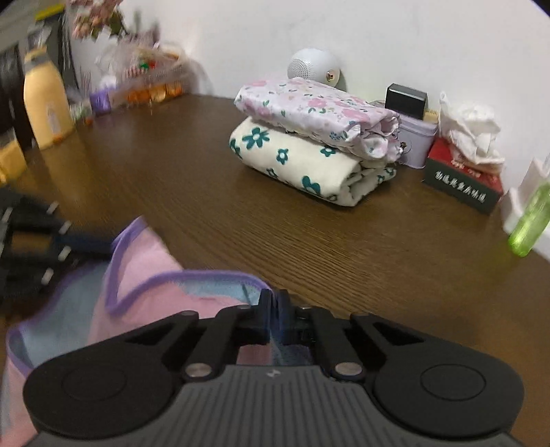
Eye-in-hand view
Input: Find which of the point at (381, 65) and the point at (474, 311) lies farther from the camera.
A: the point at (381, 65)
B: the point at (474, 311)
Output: A: the point at (381, 65)
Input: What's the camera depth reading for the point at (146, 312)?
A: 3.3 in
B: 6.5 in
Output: B: 6.5 in
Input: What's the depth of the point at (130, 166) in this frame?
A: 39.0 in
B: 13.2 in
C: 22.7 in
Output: B: 13.2 in
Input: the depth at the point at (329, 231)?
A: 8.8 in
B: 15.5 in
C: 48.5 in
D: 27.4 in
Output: A: 8.8 in
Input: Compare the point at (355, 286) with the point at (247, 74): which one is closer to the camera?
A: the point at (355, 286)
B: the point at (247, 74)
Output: A: the point at (355, 286)
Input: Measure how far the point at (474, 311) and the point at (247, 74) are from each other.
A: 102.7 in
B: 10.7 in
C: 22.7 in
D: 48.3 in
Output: C: 22.7 in
